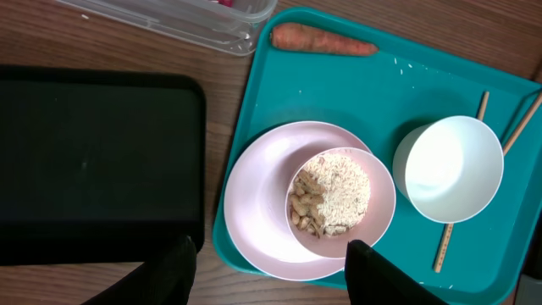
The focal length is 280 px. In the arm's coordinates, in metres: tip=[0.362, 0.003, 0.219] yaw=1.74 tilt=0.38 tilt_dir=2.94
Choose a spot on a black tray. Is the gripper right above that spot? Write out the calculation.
Black tray: at (102, 130)
Going straight down, the gripper lands at: (243, 165)
Error right in the image ≈ -0.148 m
Error up in the image ≈ 0.036 m
Image right, in the arm's axes = (cos(yaw), sin(yaw)) = (cos(1.74), sin(1.74)) = (-0.168, 0.986)
Image up, in the arm's axes = (-sin(yaw), cos(yaw)) = (-0.986, -0.168)
Move = error right * image right + error up * image up = -0.148 * (-0.168, 0.986) + 0.036 * (-0.986, -0.168) = (-0.011, -0.152) m
New position = tip + move = (0.362, 0.003) + (-0.011, -0.152) = (0.351, -0.149) m
Length of the move = sqrt((-0.011)^2 + (-0.152)^2) = 0.152 m
Lined up (within 0.02 m)? 0.152 >= 0.02, so no
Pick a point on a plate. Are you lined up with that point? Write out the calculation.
Plate: at (268, 163)
Going straight down, the gripper lands at: (243, 165)
Error right in the image ≈ 0.027 m
Error up in the image ≈ 0.000 m
Image right, in the arm's axes = (cos(yaw), sin(yaw)) = (cos(1.74), sin(1.74)) = (-0.168, 0.986)
Image up, in the arm's axes = (-sin(yaw), cos(yaw)) = (-0.986, -0.168)
Move = error right * image right + error up * image up = 0.027 * (-0.168, 0.986) + 0.000 * (-0.986, -0.168) = (-0.005, 0.027) m
New position = tip + move = (0.362, 0.003) + (-0.005, 0.027) = (0.357, 0.030) m
Length of the move = sqrt((-0.005)^2 + 0.027^2) = 0.027 m
Lined up (within 0.02 m)? 0.027 >= 0.02, so no
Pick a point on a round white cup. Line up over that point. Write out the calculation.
Round white cup: at (449, 158)
Going straight down, the gripper lands at: (243, 165)
Error right in the image ≈ 0.255 m
Error up in the image ≈ 0.005 m
Image right, in the arm's axes = (cos(yaw), sin(yaw)) = (cos(1.74), sin(1.74)) = (-0.168, 0.986)
Image up, in the arm's axes = (-sin(yaw), cos(yaw)) = (-0.986, -0.168)
Move = error right * image right + error up * image up = 0.255 * (-0.168, 0.986) + 0.005 * (-0.986, -0.168) = (-0.048, 0.251) m
New position = tip + move = (0.362, 0.003) + (-0.048, 0.251) = (0.314, 0.254) m
Length of the move = sqrt((-0.048)^2 + 0.251^2) = 0.256 m
Lined up before moving (within 0.02 m)? 0.256 >= 0.02, so no
